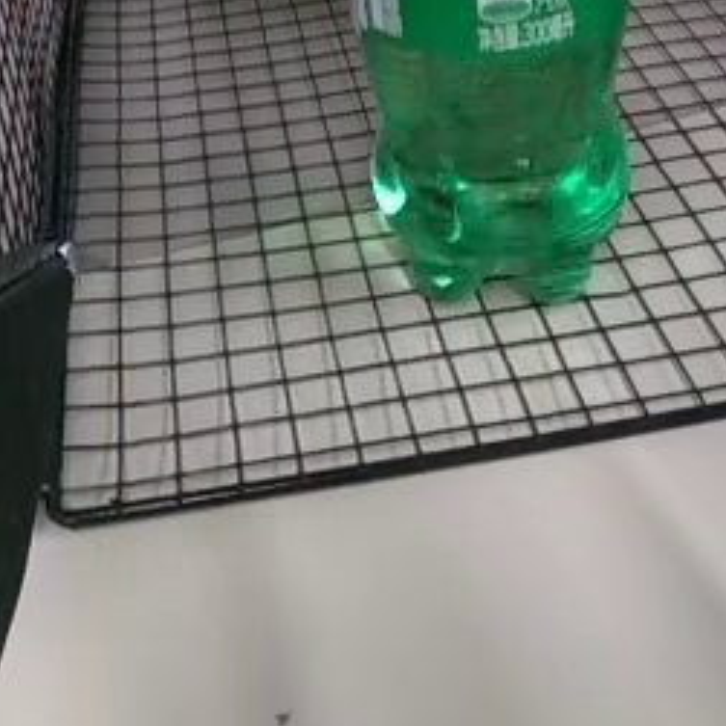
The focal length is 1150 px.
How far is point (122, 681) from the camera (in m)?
0.21
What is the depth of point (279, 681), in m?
0.20
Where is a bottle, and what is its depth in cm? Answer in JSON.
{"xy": [490, 82], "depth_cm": 23.5}
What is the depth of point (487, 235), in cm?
26.0
